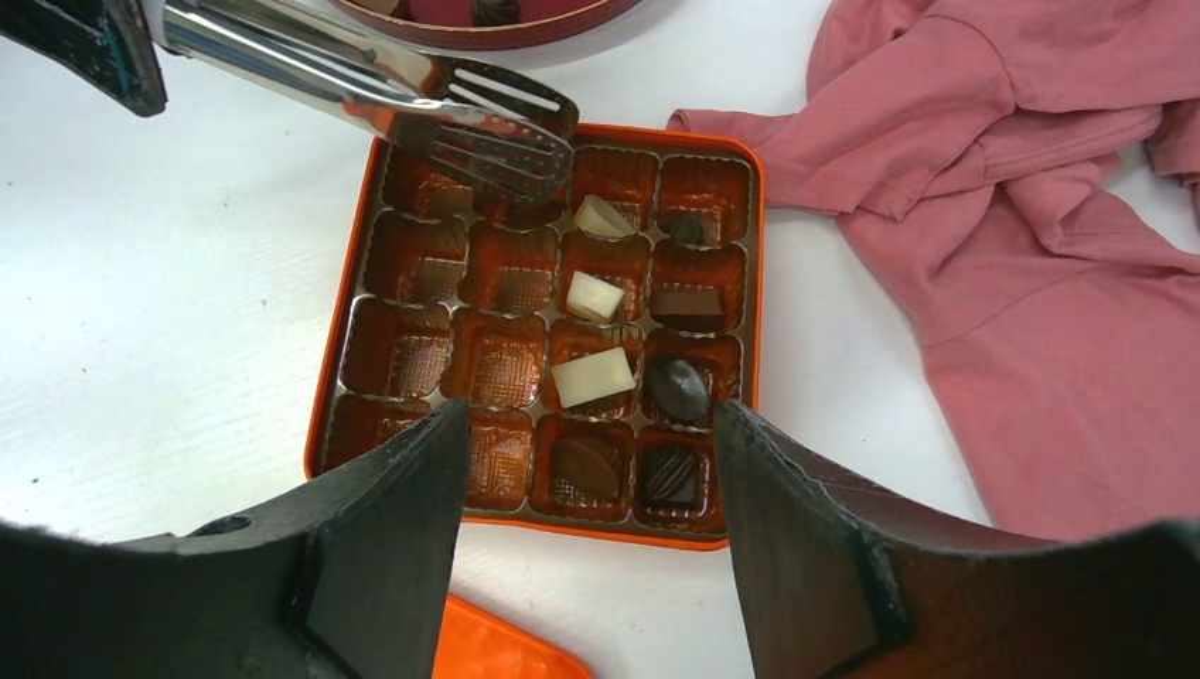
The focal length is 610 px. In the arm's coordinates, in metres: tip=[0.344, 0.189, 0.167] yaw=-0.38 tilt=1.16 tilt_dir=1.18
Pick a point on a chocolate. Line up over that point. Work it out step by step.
Chocolate: pixel (677, 385)
Spot straight below the gripper: (585, 457)
Error right in the image: about 0.042 m
Error up in the image: about 0.033 m
Image right, in the arm's axes = (cos(yaw), sin(yaw)) = (cos(-0.38), sin(-0.38)) = (0.929, -0.371)
Image up, in the arm's axes = (-sin(yaw), cos(yaw)) = (0.371, 0.929)
Move = error right * image right + error up * image up = 0.042 * (0.929, -0.371) + 0.033 * (0.371, 0.929) = (0.051, 0.015) m
New position = tip + move = (0.344, 0.189) + (0.051, 0.015) = (0.395, 0.204) m
Length of the move = sqrt(0.051^2 + 0.015^2) = 0.053 m
Lined up to begin with (within 0.02 m)? 0.053 >= 0.02, so no
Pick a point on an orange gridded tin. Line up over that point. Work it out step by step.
Orange gridded tin: pixel (456, 328)
Spot straight below the gripper: (585, 457)
Error right in the image: about -0.059 m
Error up in the image: about 0.057 m
Image right, in the arm's axes = (cos(yaw), sin(yaw)) = (cos(-0.38), sin(-0.38)) = (0.929, -0.371)
Image up, in the arm's axes = (-sin(yaw), cos(yaw)) = (0.371, 0.929)
Move = error right * image right + error up * image up = -0.059 * (0.929, -0.371) + 0.057 * (0.371, 0.929) = (-0.034, 0.075) m
New position = tip + move = (0.344, 0.189) + (-0.034, 0.075) = (0.310, 0.264) m
Length of the move = sqrt((-0.034)^2 + 0.075^2) = 0.082 m
Lined up to begin with (within 0.02 m)? 0.082 >= 0.02, so no
